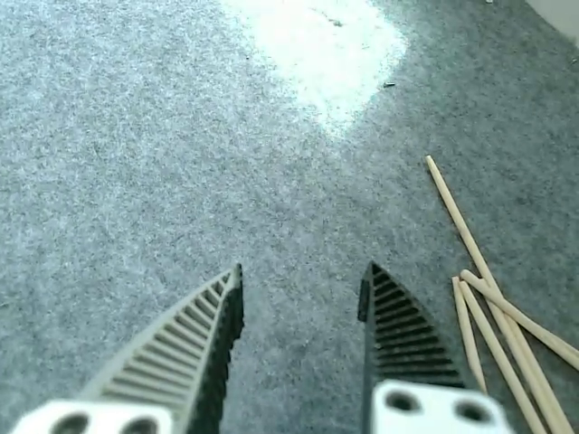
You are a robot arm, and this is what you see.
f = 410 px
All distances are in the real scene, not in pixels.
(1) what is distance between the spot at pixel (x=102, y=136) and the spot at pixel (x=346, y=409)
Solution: 18.1 centimeters.
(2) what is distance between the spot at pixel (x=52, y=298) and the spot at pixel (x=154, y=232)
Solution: 5.1 centimeters.
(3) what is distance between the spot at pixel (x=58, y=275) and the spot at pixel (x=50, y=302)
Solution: 1.2 centimeters.
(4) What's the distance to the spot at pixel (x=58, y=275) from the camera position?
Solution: 18.4 centimeters.
